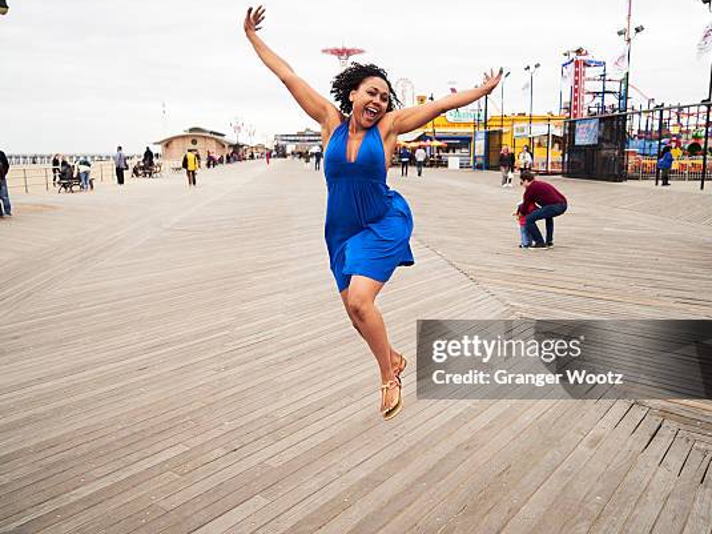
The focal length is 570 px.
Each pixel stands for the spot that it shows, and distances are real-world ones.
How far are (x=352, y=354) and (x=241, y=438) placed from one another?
1.40 meters

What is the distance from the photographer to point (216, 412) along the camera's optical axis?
329cm

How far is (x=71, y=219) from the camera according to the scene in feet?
43.6

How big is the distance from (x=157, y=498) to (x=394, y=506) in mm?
1023

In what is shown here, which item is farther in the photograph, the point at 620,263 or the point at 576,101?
the point at 576,101

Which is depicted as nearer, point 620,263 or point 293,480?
point 293,480

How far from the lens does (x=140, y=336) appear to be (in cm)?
475

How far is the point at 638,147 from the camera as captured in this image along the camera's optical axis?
3719cm

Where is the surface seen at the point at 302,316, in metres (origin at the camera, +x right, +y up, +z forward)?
(-0.49, -0.46, 5.28)

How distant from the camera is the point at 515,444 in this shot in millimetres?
2943

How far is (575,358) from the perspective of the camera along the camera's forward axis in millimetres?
4178

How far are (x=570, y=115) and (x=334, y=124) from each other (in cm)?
4482

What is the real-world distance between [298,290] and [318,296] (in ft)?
1.08

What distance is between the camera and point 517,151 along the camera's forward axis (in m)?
44.1

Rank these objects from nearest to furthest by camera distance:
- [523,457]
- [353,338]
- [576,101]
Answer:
[523,457]
[353,338]
[576,101]

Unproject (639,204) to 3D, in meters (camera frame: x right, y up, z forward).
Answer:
(7.76, 1.72, 15.79)

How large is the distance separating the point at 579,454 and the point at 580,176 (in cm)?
2624

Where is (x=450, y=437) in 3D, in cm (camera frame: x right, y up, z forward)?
(49, -89, 301)

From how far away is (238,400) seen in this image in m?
3.45

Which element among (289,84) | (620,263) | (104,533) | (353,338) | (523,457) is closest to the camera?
(104,533)

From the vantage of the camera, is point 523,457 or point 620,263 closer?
point 523,457

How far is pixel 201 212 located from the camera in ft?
48.2

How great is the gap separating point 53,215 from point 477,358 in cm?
1314
